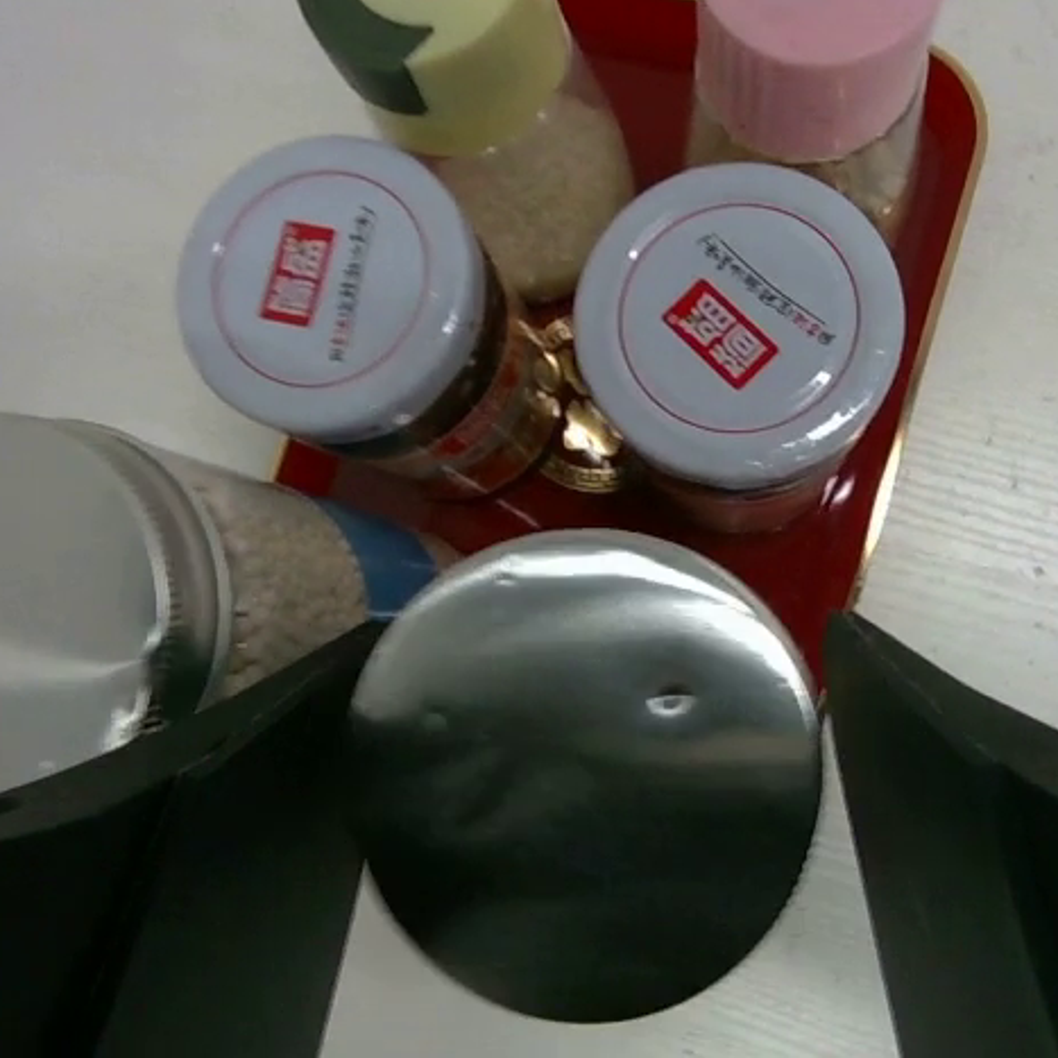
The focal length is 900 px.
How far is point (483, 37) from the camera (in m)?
0.17
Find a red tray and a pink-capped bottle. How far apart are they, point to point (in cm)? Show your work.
Red tray: at (633, 32), depth ≈ 27.1 cm
Pink-capped bottle: at (809, 55), depth ≈ 15.7 cm
Offset in the image plane ≈ 7.4 cm
Depth offset = 27.1 - 15.7 = 11.4 cm
Total distance = √(offset in the image plane² + depth offset²) = √(7.4² + 11.4²) = 13.6 cm
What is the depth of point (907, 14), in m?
0.16
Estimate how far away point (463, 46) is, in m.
0.16
